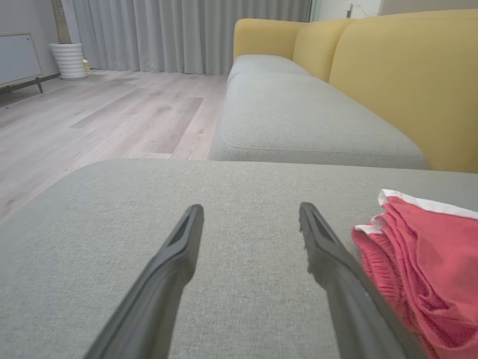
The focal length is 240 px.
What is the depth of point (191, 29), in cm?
317.9
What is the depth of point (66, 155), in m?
1.195
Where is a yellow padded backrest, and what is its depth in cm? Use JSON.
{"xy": [458, 73], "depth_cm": 57.9}
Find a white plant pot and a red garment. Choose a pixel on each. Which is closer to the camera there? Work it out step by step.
White plant pot: pixel (66, 51), depth: about 258.0 cm
Red garment: pixel (447, 263), depth: about 18.2 cm
Depths: 18.2 < 258.0
Closer: red garment
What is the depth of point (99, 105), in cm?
191.4
